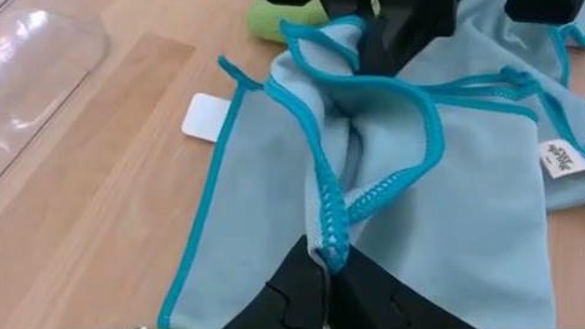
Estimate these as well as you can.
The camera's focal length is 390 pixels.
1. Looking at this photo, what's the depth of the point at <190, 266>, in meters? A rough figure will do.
Approximately 0.22 m.
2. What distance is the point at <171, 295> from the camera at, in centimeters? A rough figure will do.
Approximately 21 cm.
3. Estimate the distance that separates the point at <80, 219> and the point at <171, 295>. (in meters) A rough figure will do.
Approximately 0.08 m.
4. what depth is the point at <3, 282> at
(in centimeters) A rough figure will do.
Approximately 22 cm.
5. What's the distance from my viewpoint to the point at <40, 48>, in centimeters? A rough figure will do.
Approximately 30 cm.
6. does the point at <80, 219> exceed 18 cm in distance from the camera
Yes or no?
Yes.
